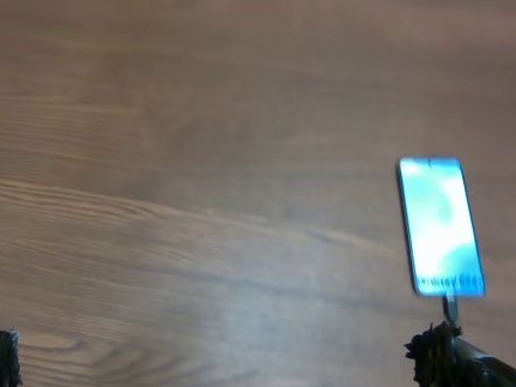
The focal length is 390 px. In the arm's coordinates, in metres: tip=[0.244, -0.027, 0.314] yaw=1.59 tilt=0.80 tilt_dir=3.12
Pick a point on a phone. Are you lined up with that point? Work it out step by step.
Phone: at (448, 271)
Spot straight below the gripper: (194, 354)
Gap right in the image ≈ 0.277 m
Gap up in the image ≈ 0.086 m
Image right, in the arm's axes = (cos(yaw), sin(yaw)) = (cos(1.59), sin(1.59)) = (-0.019, 1.000)
Image up, in the arm's axes = (-sin(yaw), cos(yaw)) = (-1.000, -0.019)
Move = gap right × image right + gap up × image up = 0.277 × (-0.019, 1.000) + 0.086 × (-1.000, -0.019) = (-0.091, 0.275) m
Target = tip + move = (0.244, -0.027) + (-0.091, 0.275) = (0.153, 0.248) m
Distance to move = √((-0.091)² + 0.275²) = 0.290 m
Lined up (within 0.02 m)? 0.290 ≥ 0.02, so no
